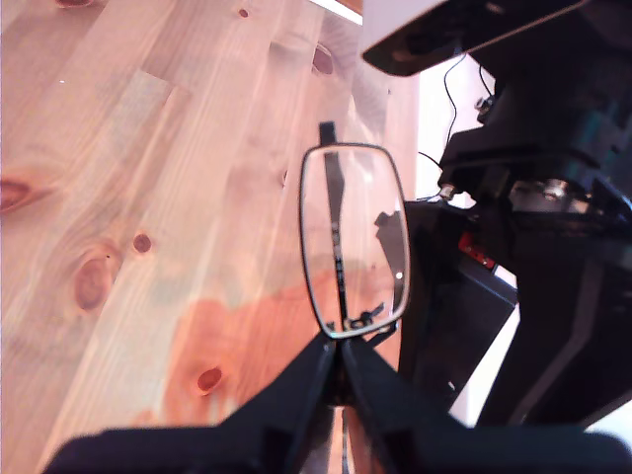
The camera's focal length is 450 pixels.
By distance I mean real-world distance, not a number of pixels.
Question: Between point (115,73) and point (254,392), what's the distance?
Answer: about 27.2 cm

Question: Of point (384,23) and point (254,392), which has the smaller depth?
Answer: point (384,23)

Question: Find the distance between point (115,73) and the camera.
Answer: about 36.1 cm

